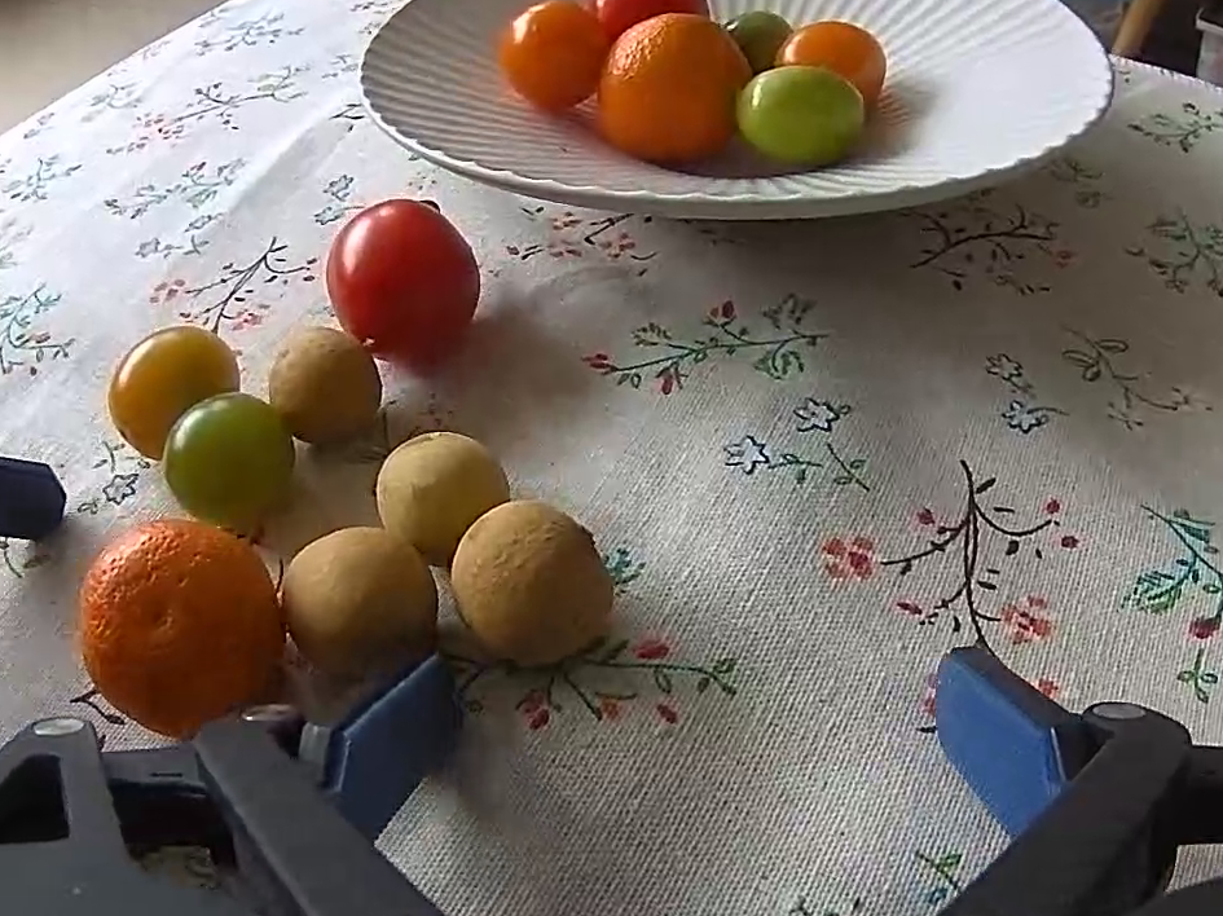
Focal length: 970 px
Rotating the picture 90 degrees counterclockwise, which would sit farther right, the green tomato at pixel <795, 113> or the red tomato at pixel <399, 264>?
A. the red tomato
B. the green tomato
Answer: A
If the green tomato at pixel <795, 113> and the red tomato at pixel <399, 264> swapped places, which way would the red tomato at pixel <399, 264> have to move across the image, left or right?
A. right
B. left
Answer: A
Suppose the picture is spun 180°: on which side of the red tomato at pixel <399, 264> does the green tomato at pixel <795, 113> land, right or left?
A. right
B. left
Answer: B
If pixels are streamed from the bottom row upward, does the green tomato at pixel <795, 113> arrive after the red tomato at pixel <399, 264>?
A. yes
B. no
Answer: A
